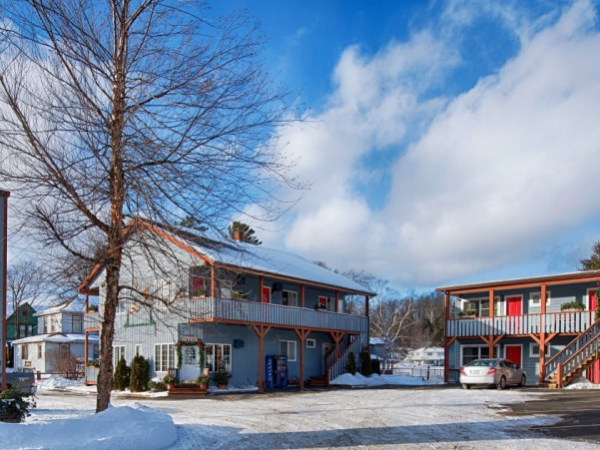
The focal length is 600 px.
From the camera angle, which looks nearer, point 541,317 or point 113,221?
point 113,221

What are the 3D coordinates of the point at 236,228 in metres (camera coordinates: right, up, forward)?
(-3.32, -0.22, 31.34)

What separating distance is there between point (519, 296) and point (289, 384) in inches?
507

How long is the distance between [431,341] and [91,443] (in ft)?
211

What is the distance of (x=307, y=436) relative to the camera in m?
11.0

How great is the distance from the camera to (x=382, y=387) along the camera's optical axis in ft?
90.3

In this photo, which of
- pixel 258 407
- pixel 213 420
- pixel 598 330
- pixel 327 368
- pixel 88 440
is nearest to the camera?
pixel 88 440

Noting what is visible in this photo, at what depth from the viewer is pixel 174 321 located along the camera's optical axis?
26.3 metres

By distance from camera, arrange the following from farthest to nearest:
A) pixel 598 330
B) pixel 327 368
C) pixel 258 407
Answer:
pixel 327 368, pixel 598 330, pixel 258 407

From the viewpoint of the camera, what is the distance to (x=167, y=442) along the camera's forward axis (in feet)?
33.3

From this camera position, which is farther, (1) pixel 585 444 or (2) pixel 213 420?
(2) pixel 213 420

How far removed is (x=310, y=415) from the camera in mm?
14659

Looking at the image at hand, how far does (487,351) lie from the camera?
32.5m

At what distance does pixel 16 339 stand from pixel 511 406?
1851 inches

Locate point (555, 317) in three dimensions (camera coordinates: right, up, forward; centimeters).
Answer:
(1187, -431, 2749)

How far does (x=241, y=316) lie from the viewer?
83.0ft

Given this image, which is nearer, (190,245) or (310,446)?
(310,446)

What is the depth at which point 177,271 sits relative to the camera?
11.3 m

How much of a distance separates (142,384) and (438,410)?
48.4 ft

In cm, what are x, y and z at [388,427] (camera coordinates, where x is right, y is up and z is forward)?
(182, -416, 1220)

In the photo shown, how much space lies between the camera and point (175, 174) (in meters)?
10.3

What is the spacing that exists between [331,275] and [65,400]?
53.4 feet

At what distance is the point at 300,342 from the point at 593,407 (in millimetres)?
16122
